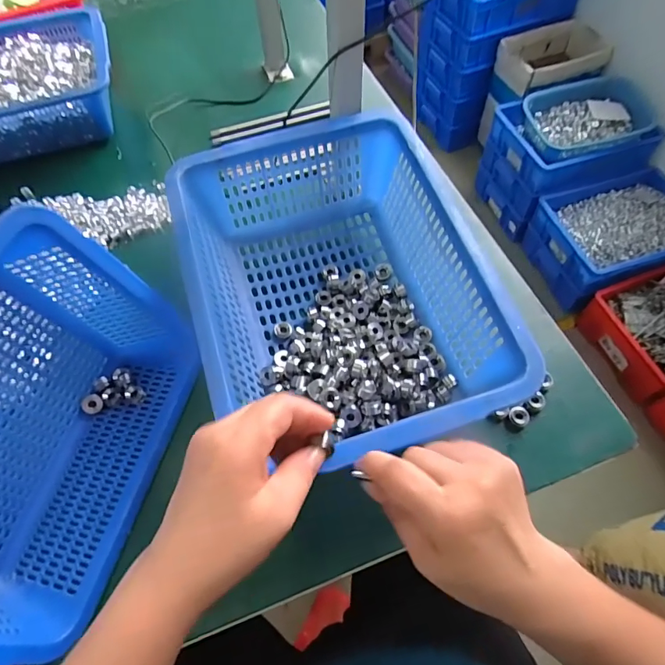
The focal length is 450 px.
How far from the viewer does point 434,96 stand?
1807 mm

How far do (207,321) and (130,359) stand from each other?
166 millimetres

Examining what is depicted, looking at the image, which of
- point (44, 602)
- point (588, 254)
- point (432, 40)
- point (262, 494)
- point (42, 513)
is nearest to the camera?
point (262, 494)

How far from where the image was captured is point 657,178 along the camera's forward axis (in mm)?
1552

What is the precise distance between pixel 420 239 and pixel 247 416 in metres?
0.32

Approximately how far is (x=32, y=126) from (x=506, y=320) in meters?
0.69

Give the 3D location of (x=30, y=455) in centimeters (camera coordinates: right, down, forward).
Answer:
(-29.6, 12.0, 43.8)

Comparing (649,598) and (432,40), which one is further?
(432,40)

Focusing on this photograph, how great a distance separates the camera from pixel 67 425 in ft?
1.53

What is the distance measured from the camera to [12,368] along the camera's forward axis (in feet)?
1.39

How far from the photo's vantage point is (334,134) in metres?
0.50

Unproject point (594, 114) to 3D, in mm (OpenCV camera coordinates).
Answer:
(878, -731, 1512)

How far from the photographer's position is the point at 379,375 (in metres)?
0.43

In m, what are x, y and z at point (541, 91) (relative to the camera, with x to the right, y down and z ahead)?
(0.694, -0.800, 1.500)

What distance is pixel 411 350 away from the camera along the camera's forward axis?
46.9cm

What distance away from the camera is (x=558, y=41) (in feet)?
5.50

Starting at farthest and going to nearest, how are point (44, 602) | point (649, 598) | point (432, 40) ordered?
1. point (432, 40)
2. point (649, 598)
3. point (44, 602)

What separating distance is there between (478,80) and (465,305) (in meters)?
1.57

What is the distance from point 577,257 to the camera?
4.336 ft

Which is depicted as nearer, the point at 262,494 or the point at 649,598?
the point at 262,494

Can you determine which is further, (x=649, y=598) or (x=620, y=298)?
(x=620, y=298)

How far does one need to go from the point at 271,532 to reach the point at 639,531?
3.288 feet

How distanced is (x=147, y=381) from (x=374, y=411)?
0.25m
